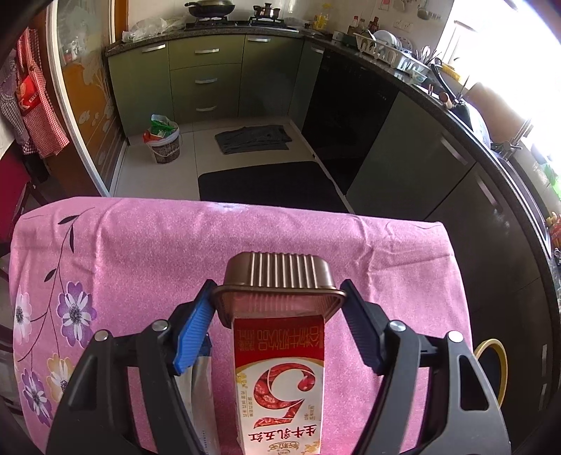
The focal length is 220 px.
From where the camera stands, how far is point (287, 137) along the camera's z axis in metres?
1.529

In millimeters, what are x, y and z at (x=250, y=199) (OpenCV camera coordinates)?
(-146, -165, 1157)

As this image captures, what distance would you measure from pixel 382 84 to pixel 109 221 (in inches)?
38.74

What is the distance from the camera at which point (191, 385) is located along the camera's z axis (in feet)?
0.387

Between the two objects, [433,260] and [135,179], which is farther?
[135,179]

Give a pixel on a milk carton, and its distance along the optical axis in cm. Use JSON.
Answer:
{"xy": [281, 378], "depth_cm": 10.0}

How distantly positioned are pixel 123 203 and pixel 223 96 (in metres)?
1.405

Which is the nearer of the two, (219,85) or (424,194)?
(424,194)

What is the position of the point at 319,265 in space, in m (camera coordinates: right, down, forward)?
(0.022, 0.018, 0.110)

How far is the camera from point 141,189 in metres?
1.100

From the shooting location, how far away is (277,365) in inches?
4.04

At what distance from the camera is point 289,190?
1.225 m

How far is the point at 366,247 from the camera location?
0.200 meters

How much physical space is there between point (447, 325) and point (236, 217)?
27.4 cm

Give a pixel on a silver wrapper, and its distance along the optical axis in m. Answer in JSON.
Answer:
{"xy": [202, 392], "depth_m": 0.117}

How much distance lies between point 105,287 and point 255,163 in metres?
1.259

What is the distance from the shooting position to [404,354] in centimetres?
5.6

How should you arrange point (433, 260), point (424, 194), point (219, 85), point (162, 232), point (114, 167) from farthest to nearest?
point (219, 85) > point (114, 167) > point (424, 194) > point (433, 260) > point (162, 232)

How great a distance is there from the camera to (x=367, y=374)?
0.151 metres
